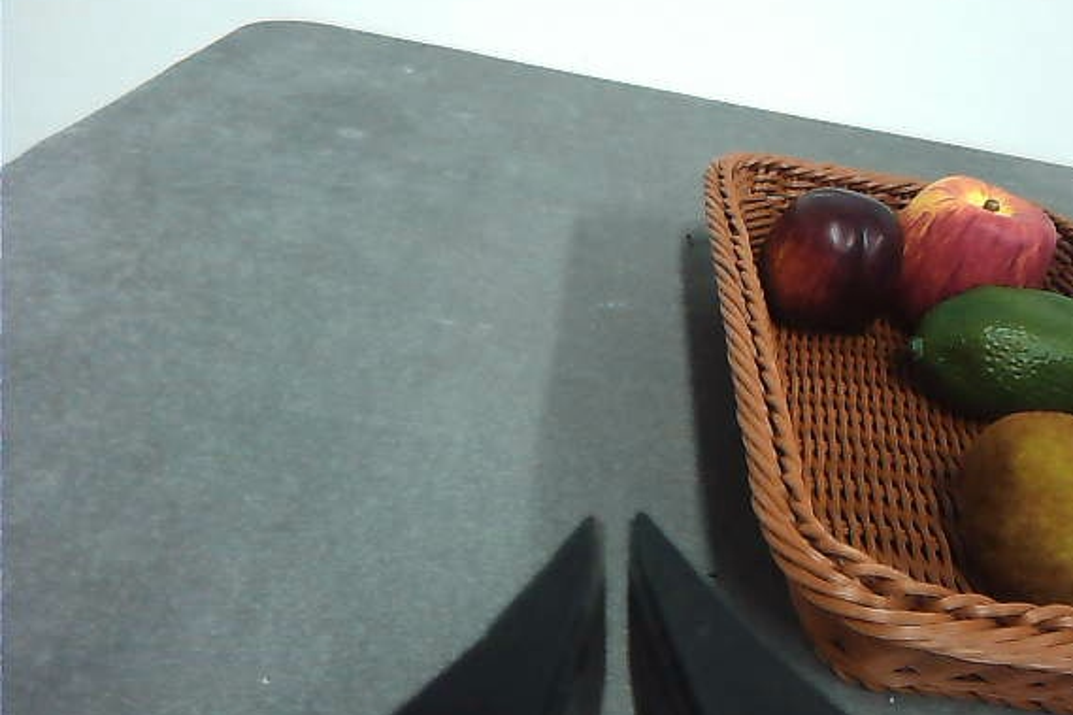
The brown wicker basket has a depth from the camera of 7.9 inches.
The z-distance from the camera to the desk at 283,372 is 12.4 inches.
The real-world width of the dark purple fruit at 828,255 is close to 2.4 inches.
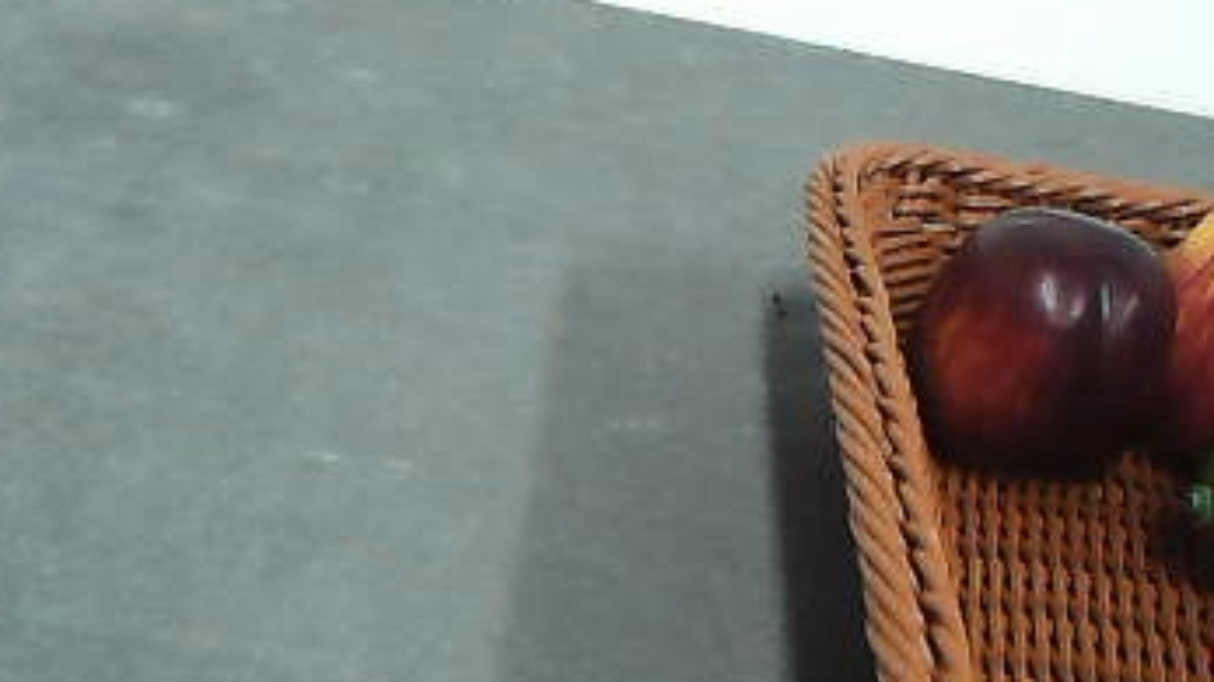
The dark red fruit has a depth from the camera of 14.4 inches.
The z-distance from the camera to the desk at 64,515 is 12.8 inches.
The real-world width of the dark red fruit is close to 2.4 inches.
